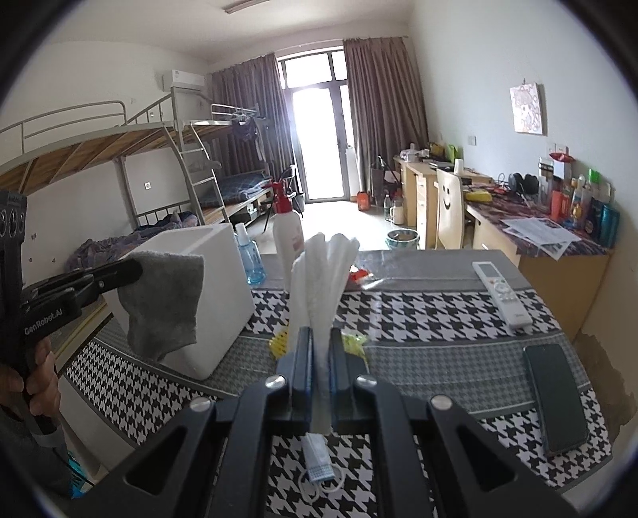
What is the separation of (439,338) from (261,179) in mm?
3623

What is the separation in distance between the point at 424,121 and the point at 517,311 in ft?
11.959

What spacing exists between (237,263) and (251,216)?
10.168 feet

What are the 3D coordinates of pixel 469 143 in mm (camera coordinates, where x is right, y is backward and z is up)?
(1347, -1683, 1159)

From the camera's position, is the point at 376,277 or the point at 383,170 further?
the point at 383,170

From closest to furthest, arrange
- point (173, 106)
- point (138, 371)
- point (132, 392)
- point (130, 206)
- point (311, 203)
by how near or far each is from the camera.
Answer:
point (132, 392)
point (138, 371)
point (173, 106)
point (130, 206)
point (311, 203)

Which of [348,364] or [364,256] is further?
[364,256]

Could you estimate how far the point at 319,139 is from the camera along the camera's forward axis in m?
3.502

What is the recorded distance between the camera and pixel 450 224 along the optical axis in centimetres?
104.2

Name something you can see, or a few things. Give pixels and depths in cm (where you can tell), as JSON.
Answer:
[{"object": "blue-liquid bottle", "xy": [249, 259], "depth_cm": 47.9}, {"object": "blue face mask", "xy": [317, 462], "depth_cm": 15.4}, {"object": "folded white cloth", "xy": [323, 271], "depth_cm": 13.2}, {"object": "box", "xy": [223, 279], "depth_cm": 32.6}, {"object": "dark phone", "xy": [556, 399]}, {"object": "red sprayer", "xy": [287, 231], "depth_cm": 39.7}]

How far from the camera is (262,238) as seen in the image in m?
2.905

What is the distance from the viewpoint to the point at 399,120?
117.02 inches

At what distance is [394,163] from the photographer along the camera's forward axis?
3121mm

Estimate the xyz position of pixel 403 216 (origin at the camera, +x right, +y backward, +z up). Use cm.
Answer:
(96.1, -266.1, 63.8)

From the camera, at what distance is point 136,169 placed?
2.064m

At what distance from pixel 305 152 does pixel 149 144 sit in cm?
244.0

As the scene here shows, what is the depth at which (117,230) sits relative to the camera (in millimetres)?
1911

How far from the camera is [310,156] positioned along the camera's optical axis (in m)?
3.673
